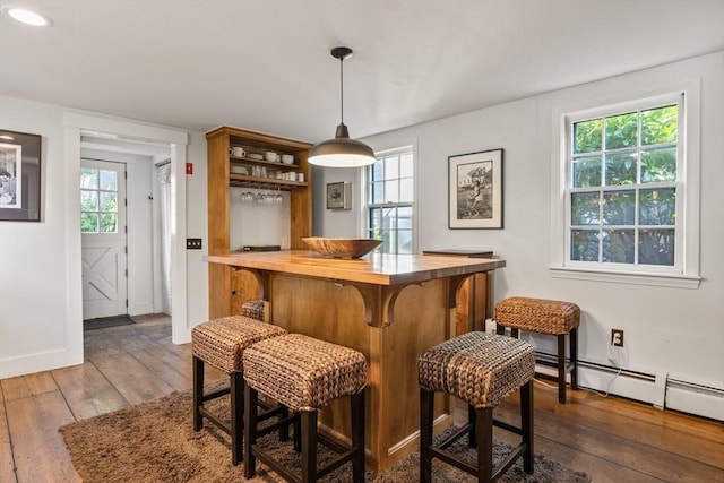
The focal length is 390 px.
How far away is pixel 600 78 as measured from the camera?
2822mm

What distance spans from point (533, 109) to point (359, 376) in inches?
105

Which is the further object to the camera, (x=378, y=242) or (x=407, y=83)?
(x=407, y=83)

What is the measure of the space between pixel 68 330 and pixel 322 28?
340 cm

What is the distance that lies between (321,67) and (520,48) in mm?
1264

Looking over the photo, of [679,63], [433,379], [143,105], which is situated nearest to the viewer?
[433,379]

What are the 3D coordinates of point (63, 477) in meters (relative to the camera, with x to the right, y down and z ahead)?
(-1.42, 1.13, 1.86)

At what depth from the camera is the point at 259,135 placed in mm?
4281

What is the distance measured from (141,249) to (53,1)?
4.24 meters

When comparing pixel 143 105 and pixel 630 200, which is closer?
pixel 630 200

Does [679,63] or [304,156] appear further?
[304,156]

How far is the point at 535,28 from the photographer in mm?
2143

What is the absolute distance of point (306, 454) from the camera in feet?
4.93

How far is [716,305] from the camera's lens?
2438 millimetres

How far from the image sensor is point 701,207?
2.46 metres

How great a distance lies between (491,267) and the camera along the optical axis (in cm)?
196

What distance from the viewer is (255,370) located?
169 cm

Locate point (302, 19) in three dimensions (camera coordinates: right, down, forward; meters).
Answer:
(-0.31, -1.17, 2.05)

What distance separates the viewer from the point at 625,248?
2850 mm

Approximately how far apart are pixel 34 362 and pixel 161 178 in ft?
9.63

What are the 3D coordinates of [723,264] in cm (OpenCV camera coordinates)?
(223, 14, 240)

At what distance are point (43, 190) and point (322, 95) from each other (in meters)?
2.54

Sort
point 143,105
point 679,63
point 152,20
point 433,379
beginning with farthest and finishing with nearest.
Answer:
point 143,105 → point 679,63 → point 152,20 → point 433,379
